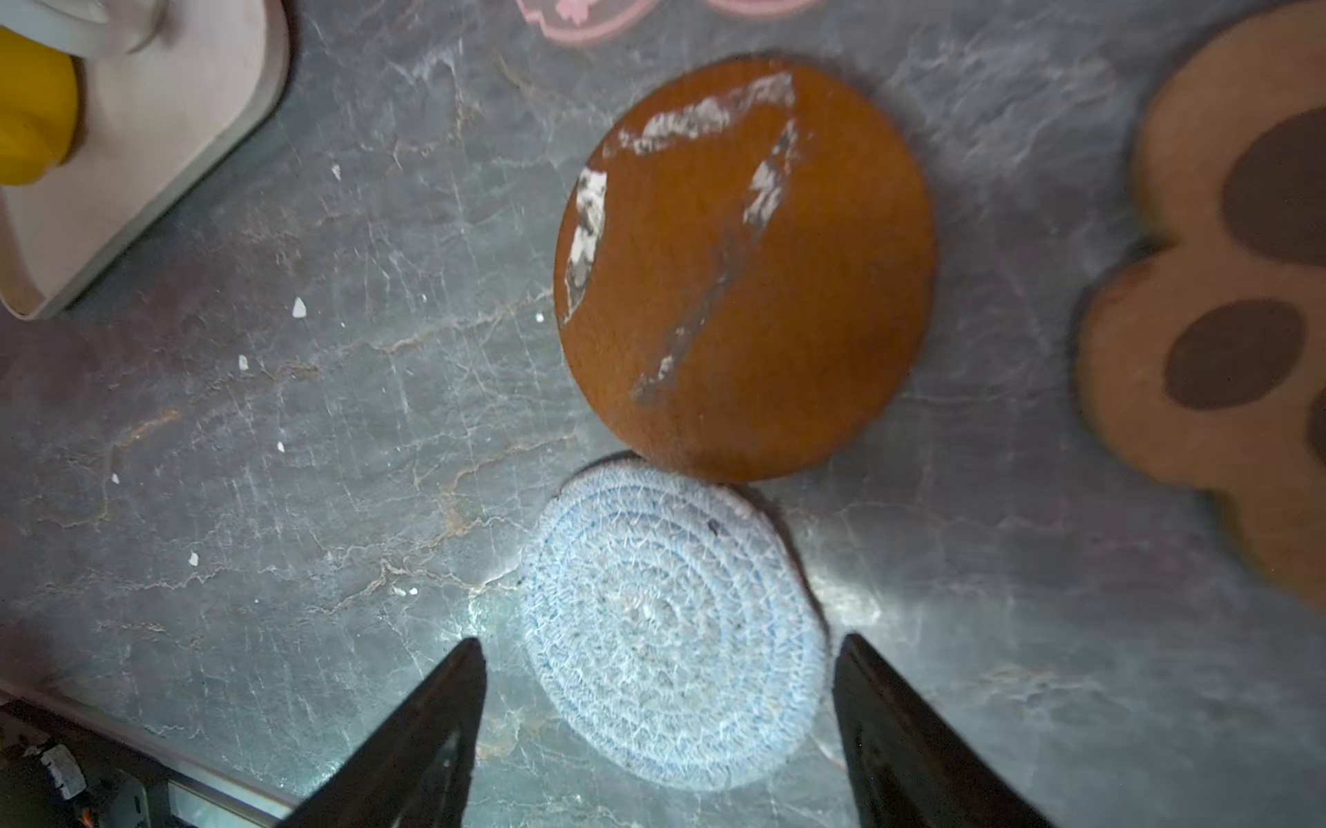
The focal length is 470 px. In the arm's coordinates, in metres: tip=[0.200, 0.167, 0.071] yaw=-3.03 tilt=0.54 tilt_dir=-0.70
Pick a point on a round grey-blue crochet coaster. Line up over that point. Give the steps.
Round grey-blue crochet coaster: at (675, 574)
Where the gripper would land: (719, 554)
Error right in the image ≈ -0.016 m
Error up in the image ≈ -0.009 m
Image right, in the arm's axes = (cos(yaw), sin(yaw)) = (cos(-3.03), sin(-3.03)) = (-0.994, -0.111)
Image up, in the arm's axes = (-sin(yaw), cos(yaw)) = (0.111, -0.994)
Move = error right · image right + error up · image up = -0.016 · (-0.994, -0.111) + (-0.009) · (0.111, -0.994) = (0.015, 0.011) m
New position = tip + move = (0.200, 0.167) + (0.015, 0.011) = (0.215, 0.178) m
Length of the move = √(0.015² + 0.011²) = 0.019 m
Already lined up (within 0.02 m)? 0.019 < 0.02, so yes
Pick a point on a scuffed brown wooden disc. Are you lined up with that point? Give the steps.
Scuffed brown wooden disc: at (747, 274)
Where the gripper would land: (719, 554)
Error right in the image ≈ 0.009 m
Error up in the image ≈ 0.080 m
Image right, in the arm's axes = (cos(yaw), sin(yaw)) = (cos(-3.03), sin(-3.03)) = (-0.994, -0.111)
Image up, in the arm's axes = (-sin(yaw), cos(yaw)) = (0.111, -0.994)
Move = error right · image right + error up · image up = 0.009 · (-0.994, -0.111) + 0.080 · (0.111, -0.994) = (0.000, -0.081) m
New position = tip + move = (0.200, 0.167) + (0.000, -0.081) = (0.200, 0.086) m
Length of the move = √(0.000² + (-0.081)²) = 0.081 m
Lined up (within 0.02 m)? 0.081 ≥ 0.02, so no
